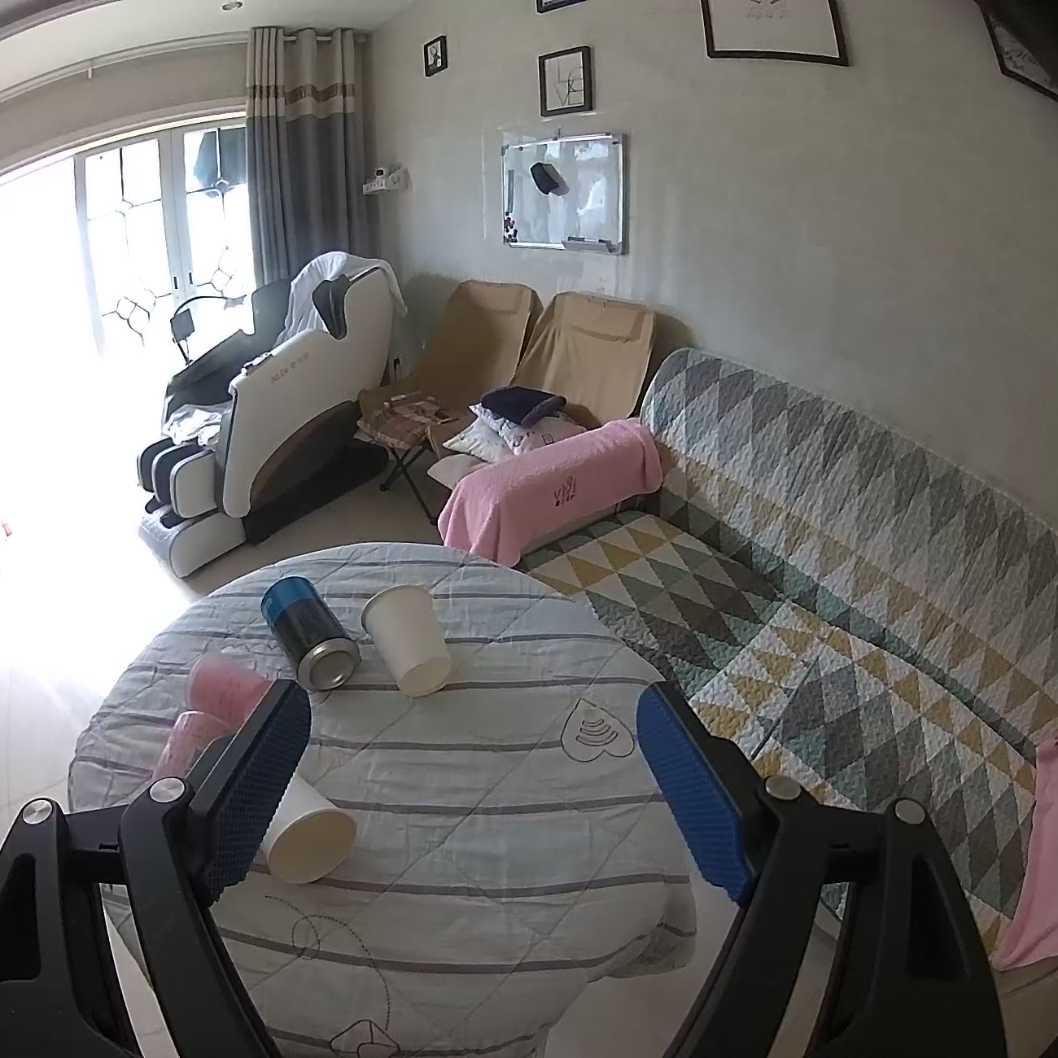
> Would you say the white paper cup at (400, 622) is narrower than 11 centimetres? Write 1 for yes and 0 for no.
1
> Which way does the blue canister need to move, left or right, to be horizontally centred in the photo?
right
> The spot occupied by the blue canister at (315, 640) is where the white paper cup at (400, 622) needs to end up; what move in the camera's left/right, up/down and forward/back directions gets it there?
7.5 centimetres to the left, 1.5 centimetres down and 2.2 centimetres back
